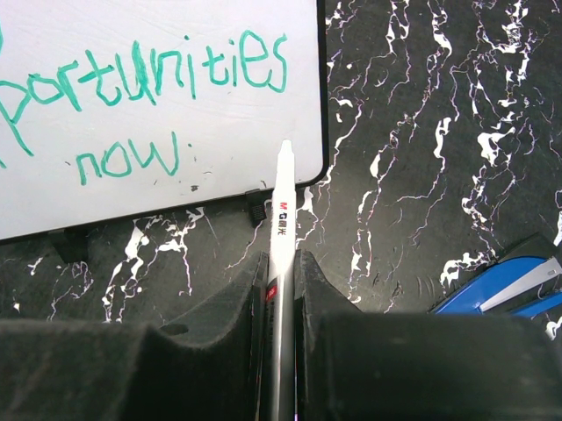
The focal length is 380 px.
[request] What's the distance from my viewpoint to the spot at x=522, y=106? Tell me briefly.
[reply] Somewhere near 41.1 centimetres.
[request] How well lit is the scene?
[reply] Evenly and fairly brightly lit
[request] Distance from the spot at x=78, y=98 to the spot at x=374, y=189? Tell me briefly.
[reply] Roughly 25.8 centimetres.
[request] How far does the white marker @ x=284, y=206 lie from the point of view of this shot? Tell me briefly.
[reply] Roughly 14.9 centimetres.
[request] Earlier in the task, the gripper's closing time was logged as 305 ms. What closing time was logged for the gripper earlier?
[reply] The gripper's closing time was logged as 305 ms.
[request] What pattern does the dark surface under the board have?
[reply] It has a marble-like pattern of irregular white veins and blotches.
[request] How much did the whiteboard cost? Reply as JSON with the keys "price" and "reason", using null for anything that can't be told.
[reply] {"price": null, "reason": "The photo doesn't show what the whiteboard cost."}
